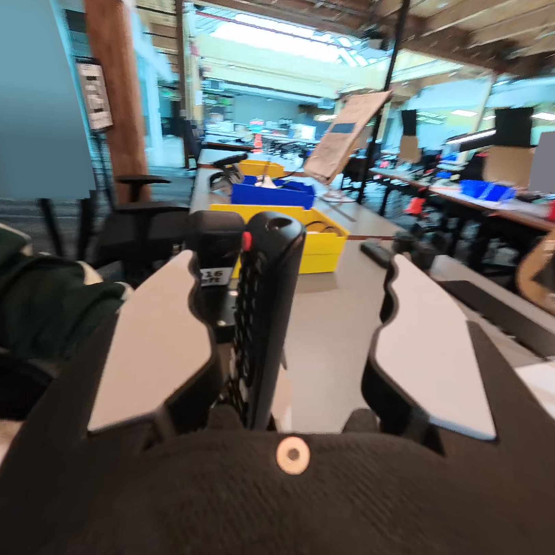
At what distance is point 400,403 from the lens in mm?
66

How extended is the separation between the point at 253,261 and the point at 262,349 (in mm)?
39

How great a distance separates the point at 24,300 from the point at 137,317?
1.037 feet

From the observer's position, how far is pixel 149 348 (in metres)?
0.079

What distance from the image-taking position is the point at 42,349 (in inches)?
12.47

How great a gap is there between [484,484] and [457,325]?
0.044 meters

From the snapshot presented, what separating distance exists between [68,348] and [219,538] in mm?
356

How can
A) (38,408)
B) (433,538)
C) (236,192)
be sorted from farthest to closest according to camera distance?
(236,192) → (38,408) → (433,538)

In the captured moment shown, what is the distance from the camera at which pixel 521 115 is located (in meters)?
1.418

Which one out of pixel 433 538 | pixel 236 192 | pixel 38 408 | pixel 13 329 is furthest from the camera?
pixel 236 192

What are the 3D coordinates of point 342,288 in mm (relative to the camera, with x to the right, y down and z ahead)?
(143, 22, 578)

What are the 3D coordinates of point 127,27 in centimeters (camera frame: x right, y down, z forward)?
(-75.4, -127.3, 139.3)

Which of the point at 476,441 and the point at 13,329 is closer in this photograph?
the point at 476,441

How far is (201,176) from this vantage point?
1.492 m

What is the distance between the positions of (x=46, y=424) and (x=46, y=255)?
357 mm

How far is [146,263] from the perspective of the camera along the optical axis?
1.134 metres

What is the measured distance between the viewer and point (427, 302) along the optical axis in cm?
9.2

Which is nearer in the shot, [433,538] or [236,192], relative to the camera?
[433,538]

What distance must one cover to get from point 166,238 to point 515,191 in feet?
7.194

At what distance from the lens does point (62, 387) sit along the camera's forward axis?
0.229ft

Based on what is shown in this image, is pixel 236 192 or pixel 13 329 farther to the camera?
pixel 236 192

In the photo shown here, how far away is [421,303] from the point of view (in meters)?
0.091

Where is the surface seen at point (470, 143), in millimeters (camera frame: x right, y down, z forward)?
(1396, -967, 1843)
